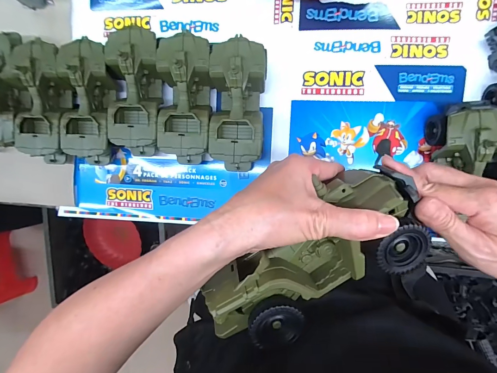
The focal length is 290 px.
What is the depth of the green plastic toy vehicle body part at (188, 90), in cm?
44.6
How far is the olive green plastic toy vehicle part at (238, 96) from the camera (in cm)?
43.5
